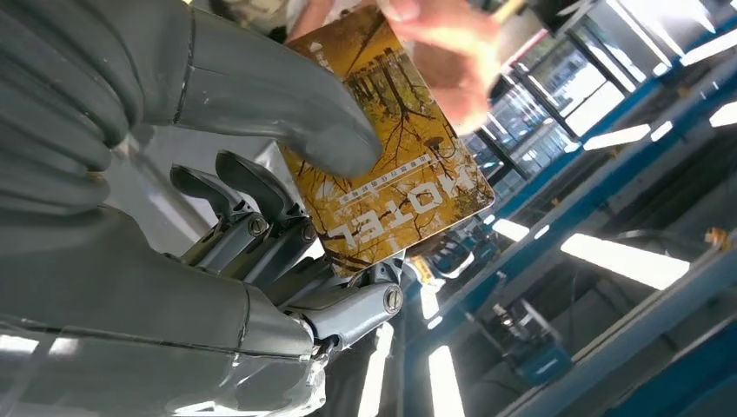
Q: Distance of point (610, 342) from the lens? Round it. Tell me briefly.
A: It's about 190 centimeters away.
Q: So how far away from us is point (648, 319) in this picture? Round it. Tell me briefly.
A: Point (648, 319) sits about 187 centimeters away.
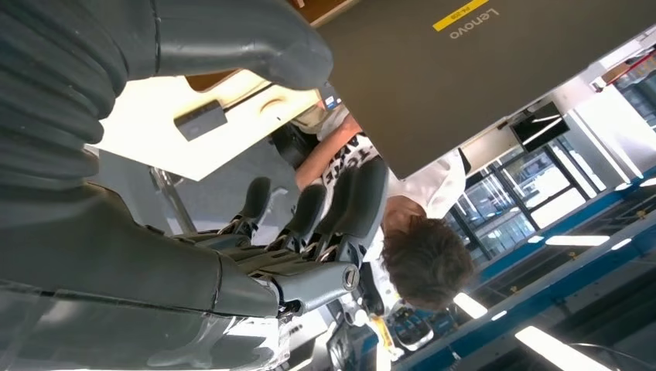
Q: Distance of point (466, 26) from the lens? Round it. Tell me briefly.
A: It's about 37 centimeters away.
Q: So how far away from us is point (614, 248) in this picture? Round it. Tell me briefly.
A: Point (614, 248) sits about 326 centimeters away.
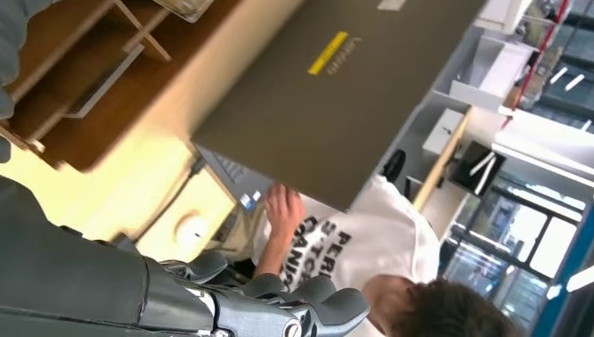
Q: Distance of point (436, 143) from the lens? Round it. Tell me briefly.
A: It's about 258 centimeters away.
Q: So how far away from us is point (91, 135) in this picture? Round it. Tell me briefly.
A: Point (91, 135) sits about 23 centimeters away.
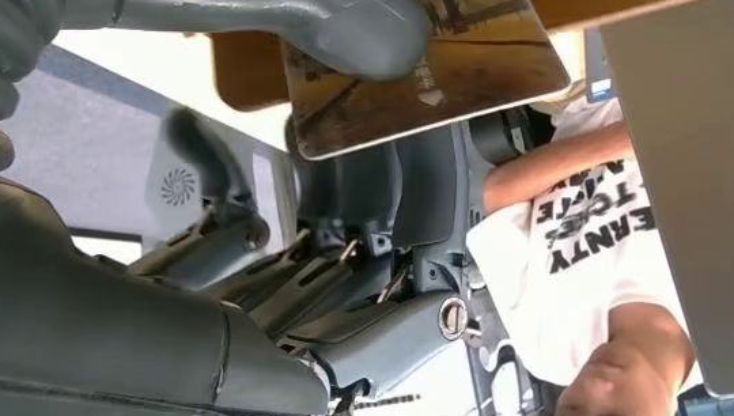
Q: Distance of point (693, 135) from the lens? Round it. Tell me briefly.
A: It's about 27 centimeters away.
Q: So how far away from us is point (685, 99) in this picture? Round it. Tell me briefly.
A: Point (685, 99) sits about 27 centimeters away.
